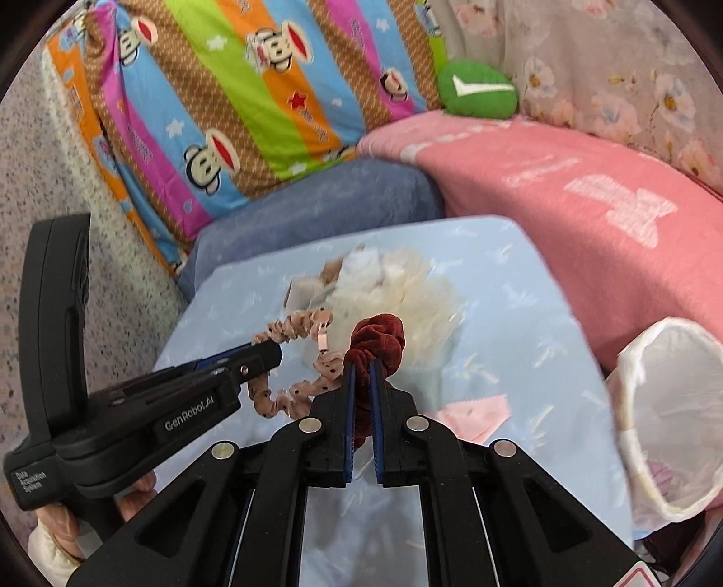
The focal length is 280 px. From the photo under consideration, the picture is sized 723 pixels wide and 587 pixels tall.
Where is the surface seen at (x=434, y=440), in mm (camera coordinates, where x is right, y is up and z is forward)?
(20, -39, 72)

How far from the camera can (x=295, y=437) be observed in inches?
2.85

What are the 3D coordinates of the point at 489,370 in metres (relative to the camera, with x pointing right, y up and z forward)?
(0.129, -0.068, 0.261)

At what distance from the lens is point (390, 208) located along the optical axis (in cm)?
72.4

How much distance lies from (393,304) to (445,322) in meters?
0.056

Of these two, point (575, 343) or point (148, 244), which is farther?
point (148, 244)

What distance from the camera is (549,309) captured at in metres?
0.288

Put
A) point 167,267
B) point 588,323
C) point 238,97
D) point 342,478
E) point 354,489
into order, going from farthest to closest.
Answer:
point 167,267 > point 238,97 > point 588,323 > point 354,489 > point 342,478

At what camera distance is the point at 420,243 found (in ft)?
1.463

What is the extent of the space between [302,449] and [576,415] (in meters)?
0.259

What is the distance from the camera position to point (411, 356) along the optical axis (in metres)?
0.255

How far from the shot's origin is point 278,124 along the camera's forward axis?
76.8 centimetres

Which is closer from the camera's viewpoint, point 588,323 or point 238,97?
point 588,323

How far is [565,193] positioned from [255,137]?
89.2cm

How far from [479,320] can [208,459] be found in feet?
1.010

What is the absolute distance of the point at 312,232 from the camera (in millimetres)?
672

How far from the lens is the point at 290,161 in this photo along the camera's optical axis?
0.886 metres
